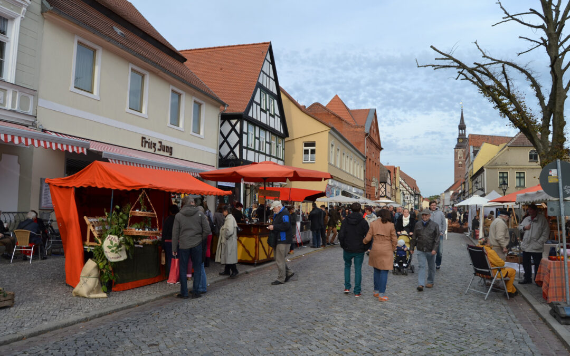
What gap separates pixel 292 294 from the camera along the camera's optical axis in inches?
321

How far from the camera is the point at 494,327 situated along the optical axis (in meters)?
6.21

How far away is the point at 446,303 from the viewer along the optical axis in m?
7.68

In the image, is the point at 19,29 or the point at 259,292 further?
the point at 19,29

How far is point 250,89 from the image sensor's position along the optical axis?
24562 mm

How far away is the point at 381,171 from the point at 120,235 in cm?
7213

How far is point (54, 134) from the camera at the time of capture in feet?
35.4

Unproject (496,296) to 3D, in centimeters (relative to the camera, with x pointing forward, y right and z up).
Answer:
(855, 426, -237)

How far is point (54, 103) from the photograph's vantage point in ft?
39.2

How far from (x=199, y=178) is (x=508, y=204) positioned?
14309 mm

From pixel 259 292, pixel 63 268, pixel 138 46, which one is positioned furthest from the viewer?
pixel 138 46

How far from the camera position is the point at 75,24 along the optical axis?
12344 mm

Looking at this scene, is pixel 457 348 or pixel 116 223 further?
pixel 116 223

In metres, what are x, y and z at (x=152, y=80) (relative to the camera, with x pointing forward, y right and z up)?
(16.50, -5.14, 3.78)

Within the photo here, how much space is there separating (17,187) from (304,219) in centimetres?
1477

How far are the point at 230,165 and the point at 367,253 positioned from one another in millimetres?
10585

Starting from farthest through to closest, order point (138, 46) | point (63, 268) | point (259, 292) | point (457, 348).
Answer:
point (138, 46) > point (63, 268) > point (259, 292) > point (457, 348)

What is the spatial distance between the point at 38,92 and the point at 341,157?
31.4 meters

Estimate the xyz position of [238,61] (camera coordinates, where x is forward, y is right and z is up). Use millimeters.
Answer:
(27266, -2990, 7433)

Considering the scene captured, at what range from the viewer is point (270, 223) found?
12.5 m

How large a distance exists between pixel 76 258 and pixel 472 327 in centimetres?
672

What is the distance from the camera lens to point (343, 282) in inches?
376

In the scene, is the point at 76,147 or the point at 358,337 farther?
the point at 76,147
